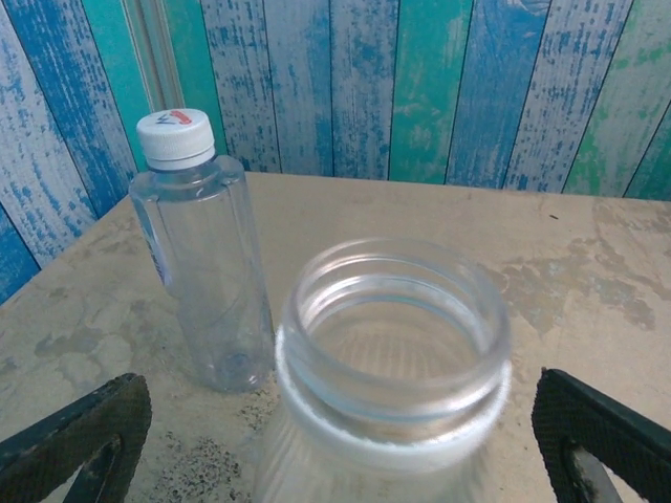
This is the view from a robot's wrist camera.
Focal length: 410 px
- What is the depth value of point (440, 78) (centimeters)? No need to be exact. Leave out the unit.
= 50
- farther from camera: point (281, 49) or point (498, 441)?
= point (281, 49)
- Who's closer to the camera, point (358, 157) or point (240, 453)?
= point (240, 453)
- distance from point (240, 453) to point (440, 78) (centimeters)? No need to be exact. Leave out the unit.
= 46
